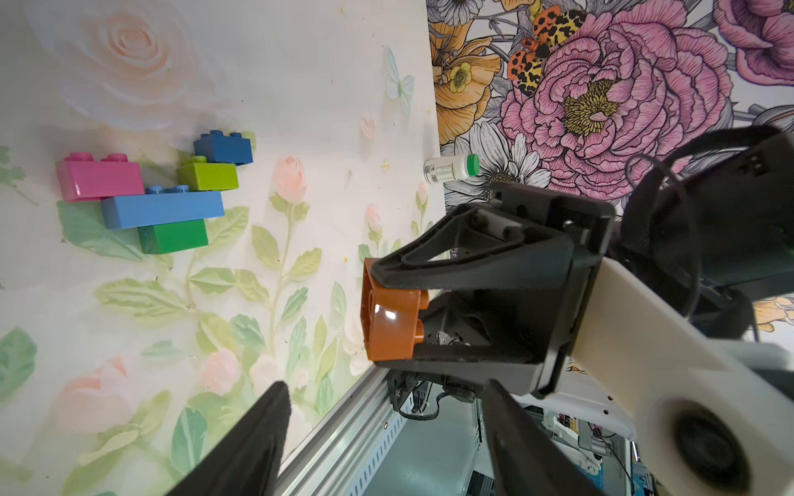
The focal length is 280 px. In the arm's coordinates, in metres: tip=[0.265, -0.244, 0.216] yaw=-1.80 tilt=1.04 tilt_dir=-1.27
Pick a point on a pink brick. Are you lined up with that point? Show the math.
Pink brick: pixel (100, 180)
Going straight down, the gripper lands at: (160, 308)
Gap right in the picture ≈ -0.037 m
Gap up in the picture ≈ 0.084 m
Picture right, in the arm's axes = (cos(yaw), sin(yaw)) = (cos(-1.80), sin(-1.80)) = (-0.227, -0.974)
Picture up, in the arm's axes = (-sin(yaw), cos(yaw)) = (0.974, -0.227)
Move = gap right × picture right + gap up × picture up = -0.037 × (-0.227, -0.974) + 0.084 × (0.974, -0.227) = (0.090, 0.017) m
Goal = tip + move = (0.265, -0.244) + (0.090, 0.017) = (0.355, -0.227) m
Distance to move = √(0.090² + 0.017²) = 0.092 m
Lined up (within 0.02 m)? 0.092 ≥ 0.02, so no
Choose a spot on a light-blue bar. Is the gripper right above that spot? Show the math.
Light-blue bar: pixel (163, 208)
Going straight down, the gripper lands at: (160, 308)
Gap right in the picture ≈ -0.006 m
Gap up in the picture ≈ 0.069 m
Picture right, in the arm's axes = (cos(yaw), sin(yaw)) = (cos(-1.80), sin(-1.80)) = (-0.227, -0.974)
Picture up, in the arm's axes = (-sin(yaw), cos(yaw)) = (0.974, -0.227)
Move = gap right × picture right + gap up × picture up = -0.006 × (-0.227, -0.974) + 0.069 × (0.974, -0.227) = (0.069, -0.010) m
Goal = tip + move = (0.265, -0.244) + (0.069, -0.010) = (0.334, -0.254) m
Distance to move = √(0.069² + (-0.010)²) = 0.070 m
Lined up (within 0.02 m)? 0.070 ≥ 0.02, so no
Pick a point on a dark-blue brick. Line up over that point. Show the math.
Dark-blue brick: pixel (223, 147)
Going straight down, the gripper lands at: (160, 308)
Gap right in the picture ≈ 0.035 m
Gap up in the picture ≈ 0.119 m
Picture right, in the arm's axes = (cos(yaw), sin(yaw)) = (cos(-1.80), sin(-1.80)) = (-0.227, -0.974)
Picture up, in the arm's axes = (-sin(yaw), cos(yaw)) = (0.974, -0.227)
Move = gap right × picture right + gap up × picture up = 0.035 × (-0.227, -0.974) + 0.119 × (0.974, -0.227) = (0.108, -0.061) m
Goal = tip + move = (0.265, -0.244) + (0.108, -0.061) = (0.373, -0.305) m
Distance to move = √(0.108² + (-0.061)²) = 0.124 m
Already lined up (within 0.02 m)? 0.124 ≥ 0.02, so no
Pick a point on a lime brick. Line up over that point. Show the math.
Lime brick: pixel (208, 175)
Going straight down, the gripper lands at: (160, 308)
Gap right in the picture ≈ 0.024 m
Gap up in the picture ≈ 0.096 m
Picture right, in the arm's axes = (cos(yaw), sin(yaw)) = (cos(-1.80), sin(-1.80)) = (-0.227, -0.974)
Picture up, in the arm's axes = (-sin(yaw), cos(yaw)) = (0.974, -0.227)
Move = gap right × picture right + gap up × picture up = 0.024 × (-0.227, -0.974) + 0.096 × (0.974, -0.227) = (0.088, -0.045) m
Goal = tip + move = (0.265, -0.244) + (0.088, -0.045) = (0.353, -0.289) m
Distance to move = √(0.088² + (-0.045)²) = 0.099 m
Already lined up (within 0.02 m)? 0.099 ≥ 0.02, so no
